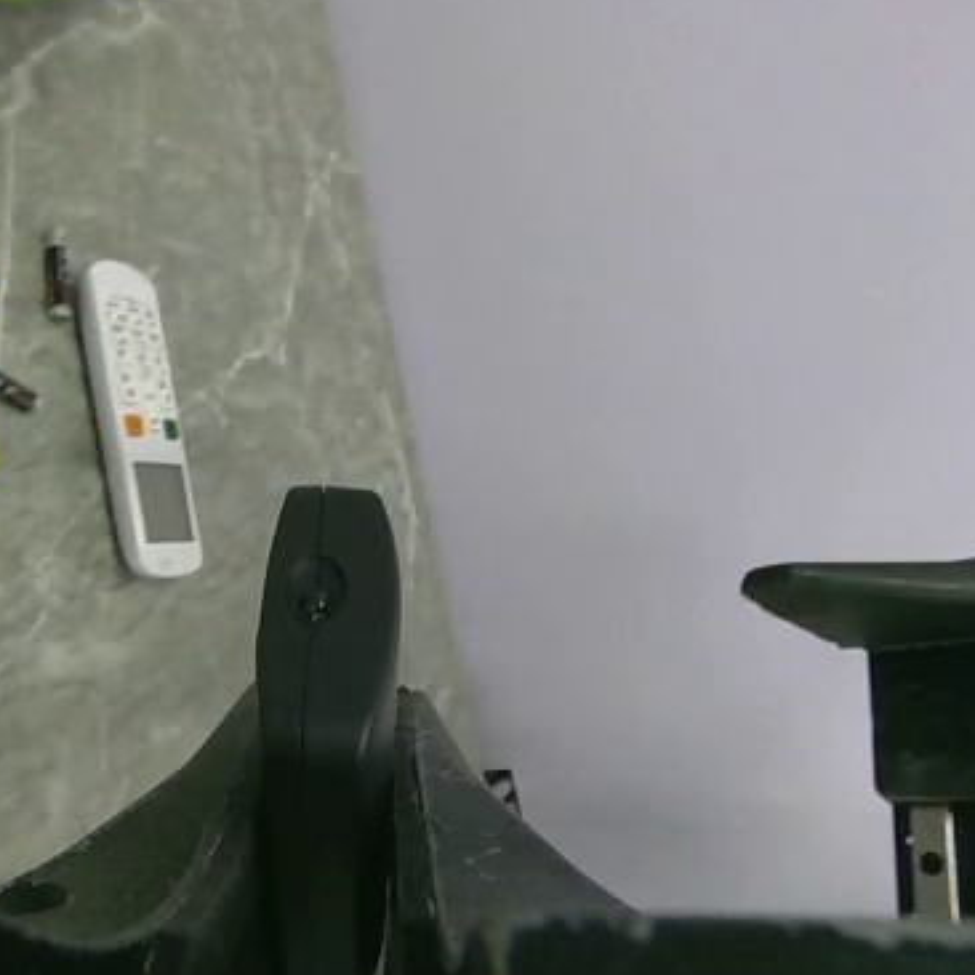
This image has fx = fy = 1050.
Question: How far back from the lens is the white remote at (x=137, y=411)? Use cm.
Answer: Approx. 46.3 cm

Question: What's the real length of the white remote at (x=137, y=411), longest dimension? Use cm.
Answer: Approx. 14.4 cm

